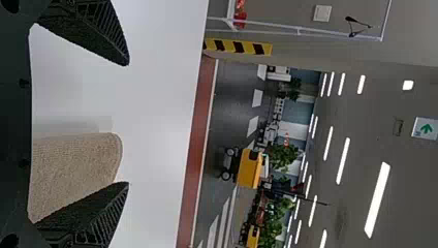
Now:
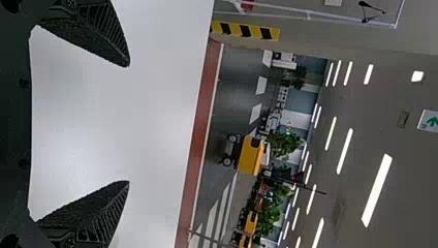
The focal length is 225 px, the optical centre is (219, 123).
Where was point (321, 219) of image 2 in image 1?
[324, 231]
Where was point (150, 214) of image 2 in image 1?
[148, 233]
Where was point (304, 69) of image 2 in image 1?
[298, 81]
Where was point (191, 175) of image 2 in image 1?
[190, 190]
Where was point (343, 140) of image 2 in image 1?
[341, 149]
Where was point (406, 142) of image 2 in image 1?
[402, 149]
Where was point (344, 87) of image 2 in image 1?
[339, 97]
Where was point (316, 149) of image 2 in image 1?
[315, 159]
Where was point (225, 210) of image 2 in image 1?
[226, 225]
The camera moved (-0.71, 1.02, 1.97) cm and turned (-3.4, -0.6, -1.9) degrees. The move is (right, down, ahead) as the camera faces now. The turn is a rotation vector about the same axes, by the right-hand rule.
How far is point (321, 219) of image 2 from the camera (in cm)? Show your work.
In image 1: (324, 231)
Lens distortion: small
With the camera's turn undone = (324, 231) rotated by (3.4, 0.6, 1.9) degrees = (321, 219)
Disparity in x = 321 − 321 = 0 px, too small to triangulate
Depth ≈ 653.7 cm
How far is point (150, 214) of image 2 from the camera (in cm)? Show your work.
In image 1: (148, 233)
Lens distortion: small
With the camera's turn undone = (148, 233) rotated by (3.4, 0.6, 1.9) degrees = (149, 214)
Disparity in x = 149 − 150 = -1 px, too small to triangulate
Depth ≈ 48.5 cm
